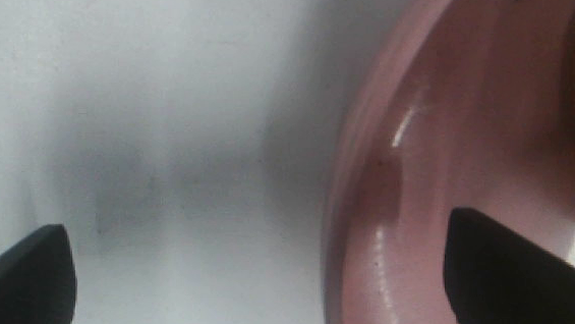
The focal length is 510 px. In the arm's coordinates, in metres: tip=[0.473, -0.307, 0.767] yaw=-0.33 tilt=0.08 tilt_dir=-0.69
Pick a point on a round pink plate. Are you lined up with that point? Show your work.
Round pink plate: at (453, 202)
Going straight down, the gripper lands at: (247, 227)
Error right in the picture ≈ 0.053 m
Error up in the picture ≈ 0.005 m
Picture right, in the arm's axes = (cos(yaw), sin(yaw)) = (cos(-0.33), sin(-0.33)) = (0.946, -0.324)
Picture up, in the arm's axes = (-sin(yaw), cos(yaw)) = (0.324, 0.946)
Move = error right × picture right + error up × picture up = 0.053 × (0.946, -0.324) + 0.005 × (0.324, 0.946) = (0.052, -0.012) m
New position = tip + move = (0.473, -0.307) + (0.052, -0.012) = (0.525, -0.319) m
Distance to move = √(0.052² + (-0.012)²) = 0.053 m
Lined up (within 0.02 m)? 0.053 ≥ 0.02, so no
